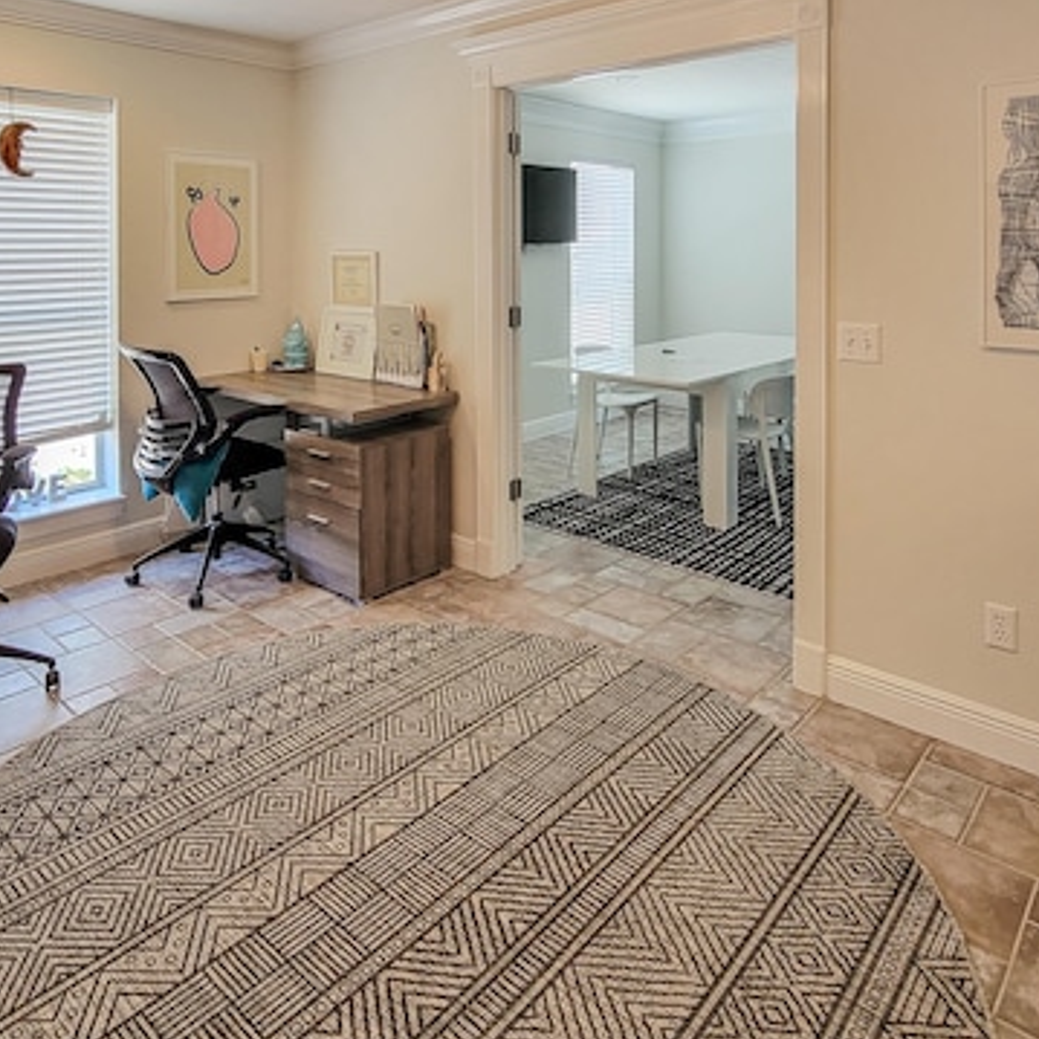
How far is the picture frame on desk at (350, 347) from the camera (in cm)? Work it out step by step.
Edges: (346, 305), (346, 377)
Real size ≈ 35.5 cm
Apparent size = 377 − 305 = 72 px
Focal length ≈ 1010 px
Distance from the camera = focal length × real size ÷ apparent size = 1010 × 35.5 ÷ 72 = 498.0 cm
